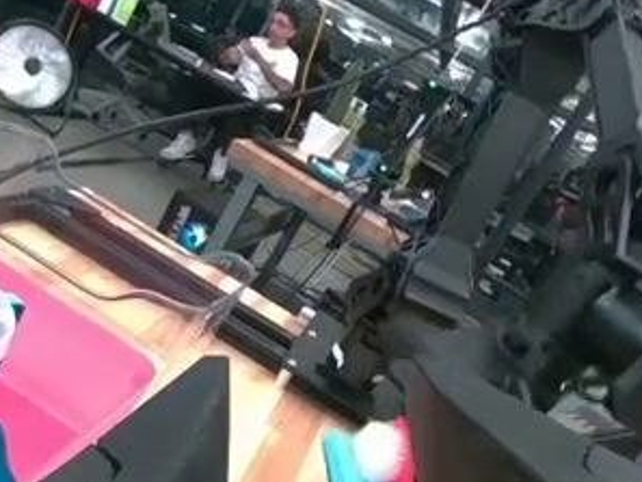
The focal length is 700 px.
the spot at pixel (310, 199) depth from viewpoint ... 1879 mm
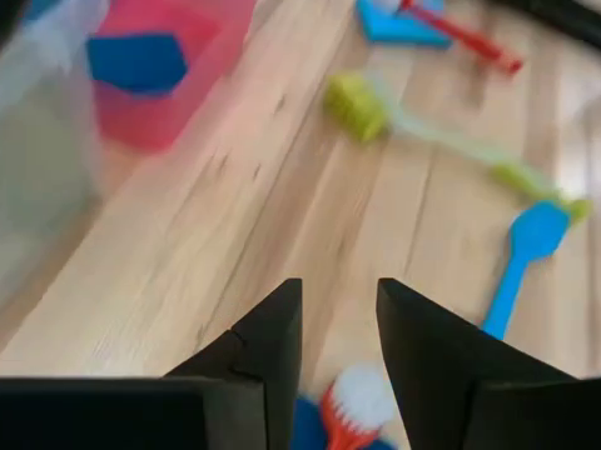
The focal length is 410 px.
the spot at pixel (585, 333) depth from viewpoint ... 326 mm
